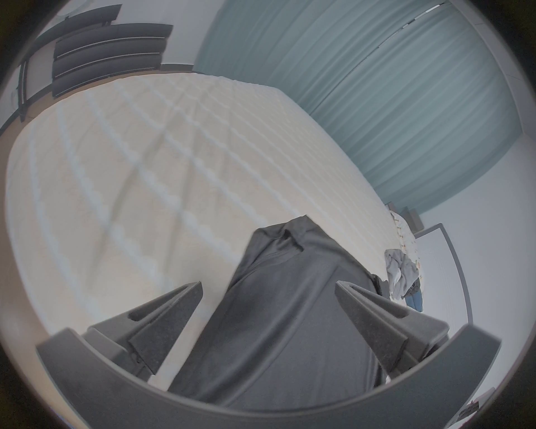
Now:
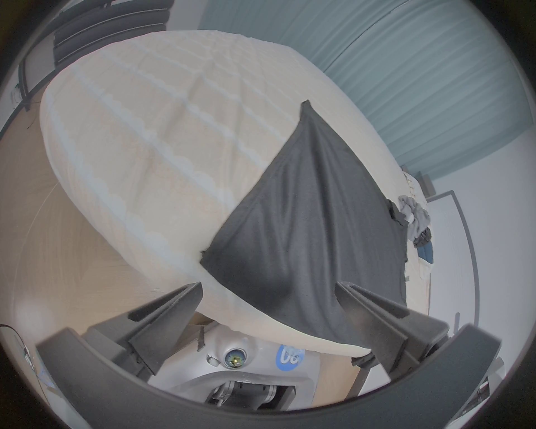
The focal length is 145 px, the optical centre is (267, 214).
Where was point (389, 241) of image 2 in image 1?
hidden
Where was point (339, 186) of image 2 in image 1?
[305, 297]
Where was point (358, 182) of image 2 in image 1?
[334, 273]
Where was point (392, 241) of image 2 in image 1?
hidden
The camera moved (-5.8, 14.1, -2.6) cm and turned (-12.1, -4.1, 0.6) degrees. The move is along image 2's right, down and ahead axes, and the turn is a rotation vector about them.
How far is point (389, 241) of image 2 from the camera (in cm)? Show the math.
Match in image 1: hidden, so can't triangulate
Estimated depth ≈ 30.7 cm
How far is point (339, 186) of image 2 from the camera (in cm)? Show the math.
Match in image 1: (305, 297)
Lens distortion: too large to triangulate
Estimated depth ≈ 25.6 cm
